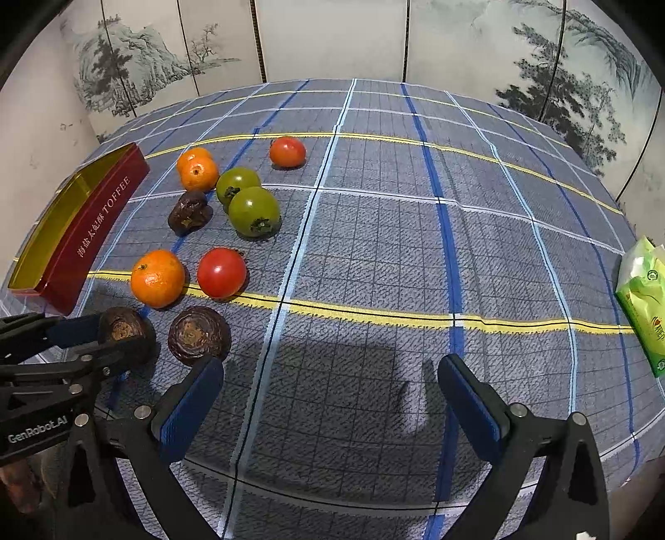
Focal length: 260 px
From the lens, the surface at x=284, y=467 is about 10.2 centimetres away.
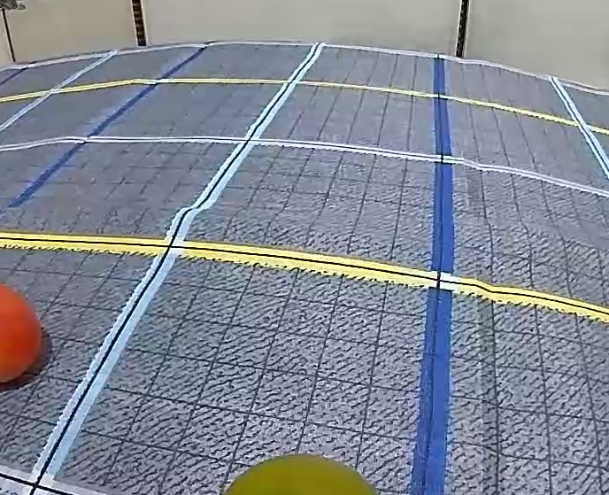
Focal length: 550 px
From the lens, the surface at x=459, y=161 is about 28.1 centimetres away.
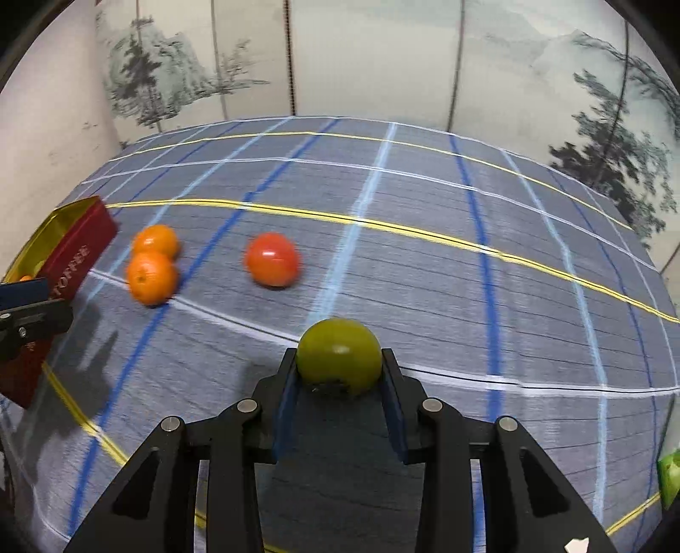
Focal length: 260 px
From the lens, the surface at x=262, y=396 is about 8.2 centimetres away.
